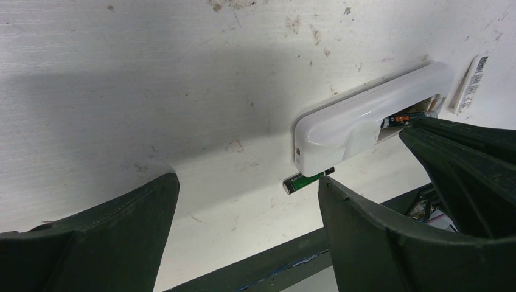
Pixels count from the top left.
- How deep is the green battery at 296,182 relative to the fingertips, in the gripper's pointing direction, in centimeters? Just the number.
= 2.8
- Please say if the small white barcoded tag is on the left or right of the tool.
= right
- Operator check: the green battery at 296,182 left or right of TCP?
= right
- Along the gripper's forward direction, how far do the fingertips have left to the small white barcoded tag, in centimeters? Just the number.
= 12.1
